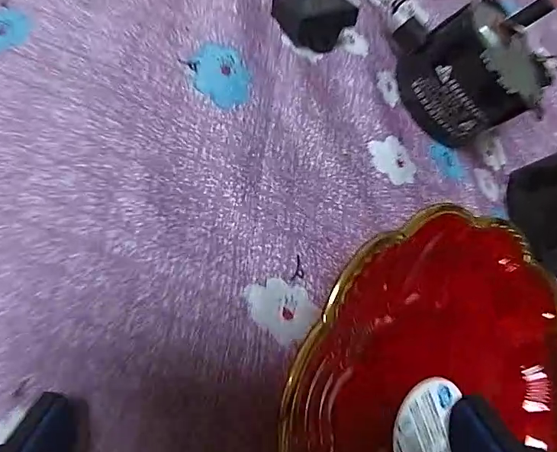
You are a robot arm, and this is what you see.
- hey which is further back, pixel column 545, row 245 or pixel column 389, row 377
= pixel column 545, row 245
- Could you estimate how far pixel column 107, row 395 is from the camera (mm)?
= 120
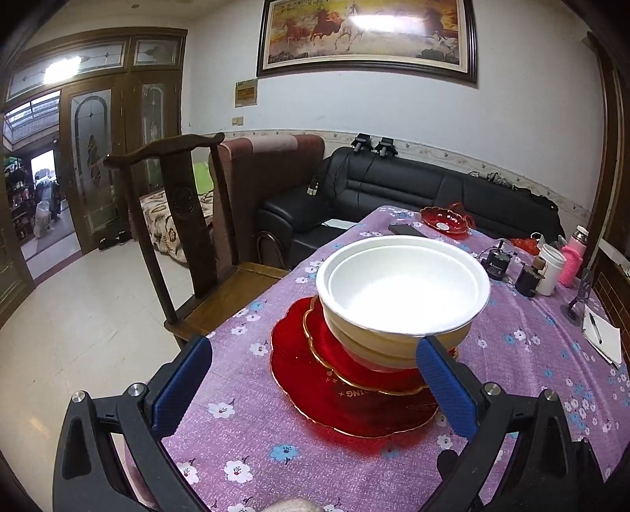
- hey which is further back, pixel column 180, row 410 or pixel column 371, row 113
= pixel column 371, row 113
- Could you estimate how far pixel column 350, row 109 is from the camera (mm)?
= 1599
